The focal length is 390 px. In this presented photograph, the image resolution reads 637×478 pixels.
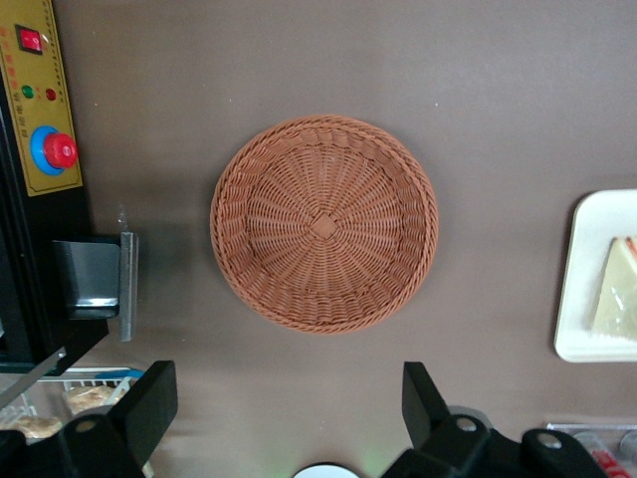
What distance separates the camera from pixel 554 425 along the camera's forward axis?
642 millimetres

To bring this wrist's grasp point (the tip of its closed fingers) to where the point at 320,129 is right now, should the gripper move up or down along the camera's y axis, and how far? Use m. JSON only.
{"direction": "up", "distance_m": 0.189}

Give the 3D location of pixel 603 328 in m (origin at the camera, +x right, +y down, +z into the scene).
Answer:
(0.425, 0.126, 0.577)

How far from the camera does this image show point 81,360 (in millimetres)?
647

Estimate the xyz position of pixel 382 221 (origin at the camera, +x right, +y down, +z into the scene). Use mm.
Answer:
(84, -31, 529)

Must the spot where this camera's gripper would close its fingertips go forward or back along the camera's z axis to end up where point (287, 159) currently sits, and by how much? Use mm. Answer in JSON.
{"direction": "forward", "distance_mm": 347}

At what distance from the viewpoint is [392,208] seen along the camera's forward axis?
0.522m

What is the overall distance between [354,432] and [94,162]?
59.4cm

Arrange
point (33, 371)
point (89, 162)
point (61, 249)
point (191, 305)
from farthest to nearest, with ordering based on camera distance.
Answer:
point (191, 305) > point (89, 162) > point (61, 249) > point (33, 371)

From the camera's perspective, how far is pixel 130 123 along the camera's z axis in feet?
1.702

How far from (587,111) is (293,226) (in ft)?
1.334

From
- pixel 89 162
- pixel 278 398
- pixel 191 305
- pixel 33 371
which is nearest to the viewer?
pixel 33 371

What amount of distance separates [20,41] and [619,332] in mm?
870

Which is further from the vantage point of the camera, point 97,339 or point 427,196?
point 97,339

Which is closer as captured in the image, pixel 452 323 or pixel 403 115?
pixel 403 115

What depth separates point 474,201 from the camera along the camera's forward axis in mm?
529

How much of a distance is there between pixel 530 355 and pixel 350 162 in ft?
1.356

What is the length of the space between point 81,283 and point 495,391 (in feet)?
2.113

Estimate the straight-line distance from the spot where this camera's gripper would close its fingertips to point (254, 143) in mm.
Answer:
355

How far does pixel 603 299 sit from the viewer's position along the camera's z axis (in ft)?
1.846

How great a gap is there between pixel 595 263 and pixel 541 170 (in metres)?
0.162

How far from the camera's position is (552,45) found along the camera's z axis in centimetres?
46.4

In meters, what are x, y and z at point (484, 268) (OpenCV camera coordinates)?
(0.237, 0.035, 0.560)

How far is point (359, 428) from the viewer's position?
663mm

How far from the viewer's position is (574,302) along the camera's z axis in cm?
56.7

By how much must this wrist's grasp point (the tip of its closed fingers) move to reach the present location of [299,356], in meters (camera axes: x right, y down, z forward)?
(-0.024, 0.128, 0.460)

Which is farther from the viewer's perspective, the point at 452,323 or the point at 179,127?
the point at 452,323
